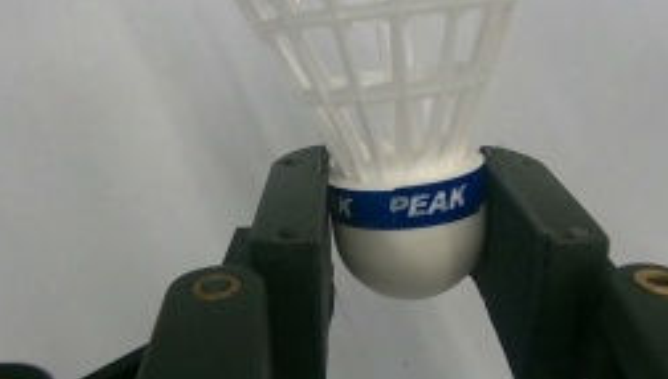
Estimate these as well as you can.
**Question:** Let me know the depth of the spot at (x=624, y=117). Answer in cm. Roughly is fine.
**Answer:** Roughly 16 centimetres from the viewpoint.

**Question:** Find the distance between the spot at (x=303, y=226) and the camera. Answer in cm. Roughly is fine.
**Answer:** It's about 8 centimetres away.

**Question:** Check which of the spot at (x=587, y=306) and the spot at (x=438, y=314) is farther from the camera.
**Answer:** Farther: the spot at (x=438, y=314)

**Question:** what depth is the spot at (x=266, y=170) at
Answer in cm. Roughly is fine.
**Answer:** I'd say 16 centimetres.

